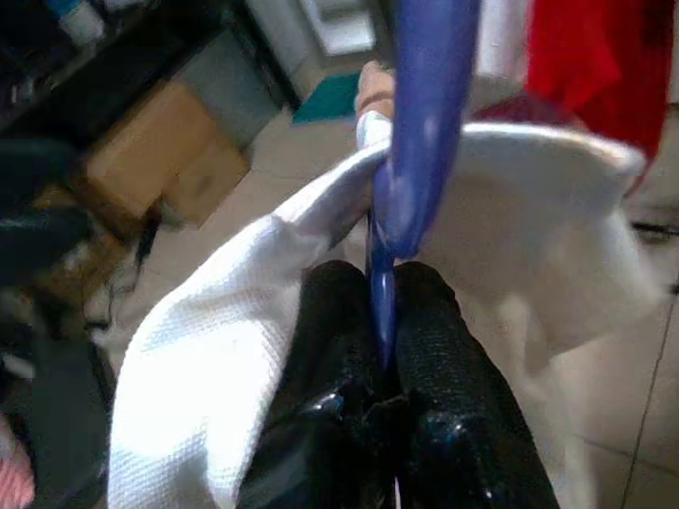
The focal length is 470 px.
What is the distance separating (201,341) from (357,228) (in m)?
0.035

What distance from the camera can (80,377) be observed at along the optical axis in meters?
0.879

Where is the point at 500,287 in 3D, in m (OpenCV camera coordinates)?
(0.044, 0.009, 0.125)

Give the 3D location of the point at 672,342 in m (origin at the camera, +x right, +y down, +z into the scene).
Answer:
(0.581, 0.154, 0.792)

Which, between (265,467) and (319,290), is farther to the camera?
(319,290)

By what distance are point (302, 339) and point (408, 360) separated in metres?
0.016

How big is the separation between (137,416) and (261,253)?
0.029m

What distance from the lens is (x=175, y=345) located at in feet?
0.220

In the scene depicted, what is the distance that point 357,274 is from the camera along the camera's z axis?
0.082 metres

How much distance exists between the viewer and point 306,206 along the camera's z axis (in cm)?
7.4

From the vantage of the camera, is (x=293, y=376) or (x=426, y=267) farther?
(x=426, y=267)

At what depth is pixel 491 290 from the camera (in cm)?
12.5

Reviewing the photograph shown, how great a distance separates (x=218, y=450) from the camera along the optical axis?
0.201 feet

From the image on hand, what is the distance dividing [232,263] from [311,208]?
1.5 cm

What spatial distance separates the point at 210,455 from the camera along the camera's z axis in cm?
6.2

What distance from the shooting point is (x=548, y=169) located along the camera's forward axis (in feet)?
0.257

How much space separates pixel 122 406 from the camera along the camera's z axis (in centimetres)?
6.5

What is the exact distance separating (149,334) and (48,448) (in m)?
0.938

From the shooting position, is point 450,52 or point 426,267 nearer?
point 450,52

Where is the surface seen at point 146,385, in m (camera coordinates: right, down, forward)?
(-0.027, 0.018, 0.065)
